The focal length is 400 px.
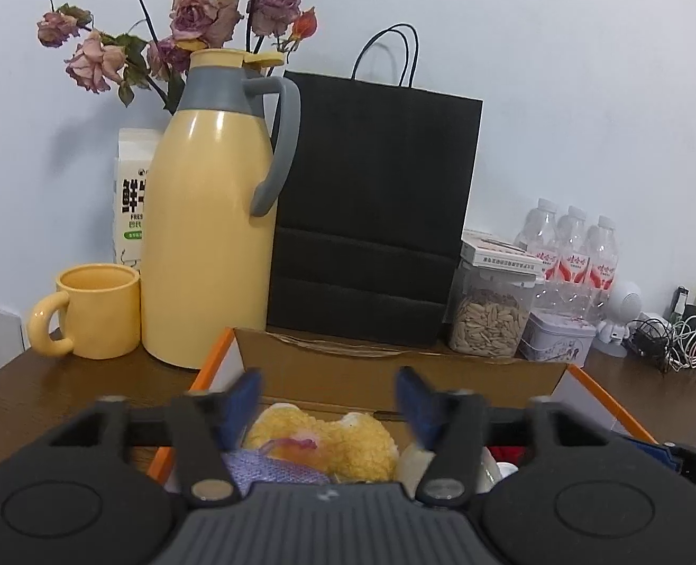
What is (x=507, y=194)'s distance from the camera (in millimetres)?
578

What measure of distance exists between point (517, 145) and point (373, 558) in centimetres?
62.7

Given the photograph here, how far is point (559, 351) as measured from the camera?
0.496 meters

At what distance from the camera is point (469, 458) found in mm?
72

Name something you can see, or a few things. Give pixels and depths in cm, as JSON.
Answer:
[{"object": "yellow thermos jug", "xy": [207, 231], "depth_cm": 33.3}, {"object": "black paper bag", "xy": [374, 210], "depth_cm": 47.7}, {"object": "open cardboard box", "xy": [384, 374], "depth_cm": 33.4}, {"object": "yellow mug", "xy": [93, 309], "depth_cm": 32.5}, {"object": "yellow plush toy", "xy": [331, 440], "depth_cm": 22.5}, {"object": "seed jar", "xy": [490, 315], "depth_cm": 49.2}]

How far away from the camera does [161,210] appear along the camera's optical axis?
0.330m

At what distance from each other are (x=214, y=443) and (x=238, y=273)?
0.971ft

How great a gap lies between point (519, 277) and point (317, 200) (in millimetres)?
268

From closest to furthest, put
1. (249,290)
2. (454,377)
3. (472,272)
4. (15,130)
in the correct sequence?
(454,377), (249,290), (472,272), (15,130)

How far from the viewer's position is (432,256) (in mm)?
485

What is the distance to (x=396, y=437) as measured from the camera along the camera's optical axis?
12.61 inches

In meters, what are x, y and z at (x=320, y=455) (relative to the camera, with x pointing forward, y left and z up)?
(0.212, 0.015, -0.099)

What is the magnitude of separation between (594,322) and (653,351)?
15.3 centimetres

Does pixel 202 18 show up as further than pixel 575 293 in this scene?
No

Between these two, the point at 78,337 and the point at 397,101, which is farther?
the point at 397,101

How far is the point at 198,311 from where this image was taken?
350 mm

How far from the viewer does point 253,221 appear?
35.0 centimetres

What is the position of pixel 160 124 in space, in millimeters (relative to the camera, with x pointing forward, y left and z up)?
(544, 297, 252)
